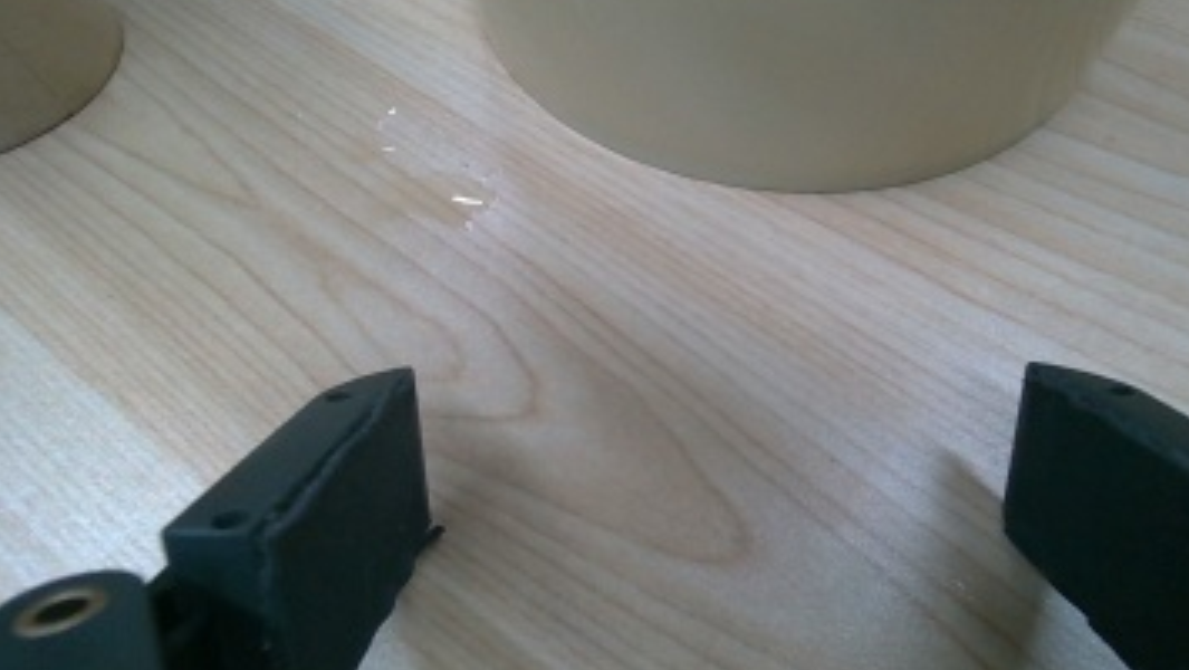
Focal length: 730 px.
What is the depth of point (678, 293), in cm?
11.8
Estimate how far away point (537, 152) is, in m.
0.13
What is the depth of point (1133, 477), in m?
0.07
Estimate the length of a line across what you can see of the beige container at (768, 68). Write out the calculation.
Physical size ~ 10.0 cm
Edge pixels: (510, 70), (1080, 70)
Size in the image = 1080 - 510 = 570 px
